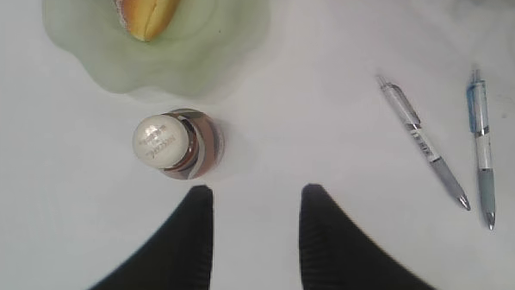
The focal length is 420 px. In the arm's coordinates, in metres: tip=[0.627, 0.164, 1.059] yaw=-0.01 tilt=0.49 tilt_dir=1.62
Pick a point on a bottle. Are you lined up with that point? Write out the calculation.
Bottle: at (180, 141)
Where the gripper would land: (260, 173)
Offset right in the image: about -0.047 m
Offset up in the image: about 0.025 m
Image right, in the arm's axes = (cos(yaw), sin(yaw)) = (cos(-0.01), sin(-0.01)) = (1.000, -0.010)
Image up, in the arm's axes = (-sin(yaw), cos(yaw)) = (0.010, 1.000)
Move = offset right * image right + offset up * image up = -0.047 * (1.000, -0.010) + 0.025 * (0.010, 1.000) = (-0.047, 0.025) m
Target = tip + move = (0.627, 0.164) + (-0.047, 0.025) = (0.580, 0.189) m
Length of the move = sqrt((-0.047)^2 + 0.025^2) = 0.053 m
Lined up (within 0.02 m)? 0.053 >= 0.02, so no
